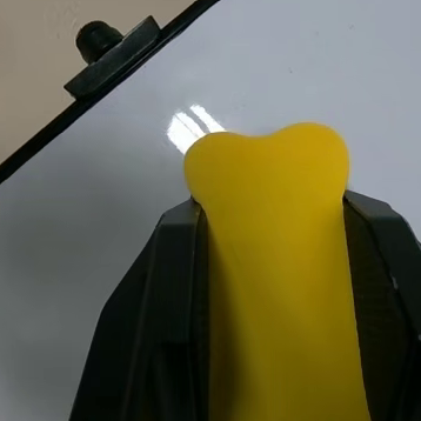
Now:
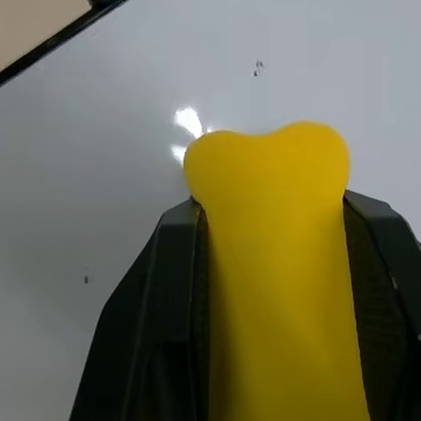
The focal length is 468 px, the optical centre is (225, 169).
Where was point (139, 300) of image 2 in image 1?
on the gripper
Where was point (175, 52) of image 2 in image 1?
[168, 151]
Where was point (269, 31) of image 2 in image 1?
[268, 122]
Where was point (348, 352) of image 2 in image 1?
moved
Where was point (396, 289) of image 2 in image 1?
on the gripper
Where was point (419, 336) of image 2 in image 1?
on the gripper
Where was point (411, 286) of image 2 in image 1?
on the gripper
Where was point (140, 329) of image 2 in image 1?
on the gripper
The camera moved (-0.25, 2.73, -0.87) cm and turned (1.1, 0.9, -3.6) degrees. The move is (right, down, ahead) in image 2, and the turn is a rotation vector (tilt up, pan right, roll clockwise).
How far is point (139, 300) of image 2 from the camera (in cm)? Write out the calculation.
Same point in image 1: it moves with the camera, so can't triangulate
Depth by eye: about 6.8 cm
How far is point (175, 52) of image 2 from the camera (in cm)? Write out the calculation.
Same point in image 1: (168, 151)
Lens distortion: small
Without the rotation = (168, 151) rotated by (-1.1, -0.9, 3.6) degrees = (162, 156)
Shift in y = 156 - 52 = 104 px
Pixels from centre = 156 - 169 = -13 px
Depth = (focal length * move down - pixels from centre * move ahead) / shift = (468 * 2.73 - (-13) * (-0.87)) / 104 = (1277.64 - 11.31) / 104 = 1266.33 / 104 = 12.2 cm
